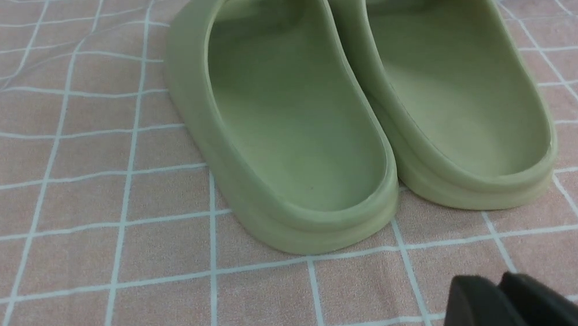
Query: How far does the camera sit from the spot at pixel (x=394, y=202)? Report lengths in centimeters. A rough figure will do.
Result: 26 cm.
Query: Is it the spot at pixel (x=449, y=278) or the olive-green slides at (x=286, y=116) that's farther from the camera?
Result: The olive-green slides at (x=286, y=116).
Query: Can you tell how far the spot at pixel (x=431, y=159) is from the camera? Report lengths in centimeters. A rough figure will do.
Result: 27 cm.
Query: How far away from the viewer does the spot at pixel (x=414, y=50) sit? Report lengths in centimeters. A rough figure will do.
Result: 37 cm.
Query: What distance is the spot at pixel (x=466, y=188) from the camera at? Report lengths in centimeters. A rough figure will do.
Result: 26 cm.
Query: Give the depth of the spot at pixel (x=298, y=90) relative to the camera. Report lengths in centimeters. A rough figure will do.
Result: 33 cm.
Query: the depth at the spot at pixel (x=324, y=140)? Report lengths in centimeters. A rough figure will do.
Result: 30 cm.
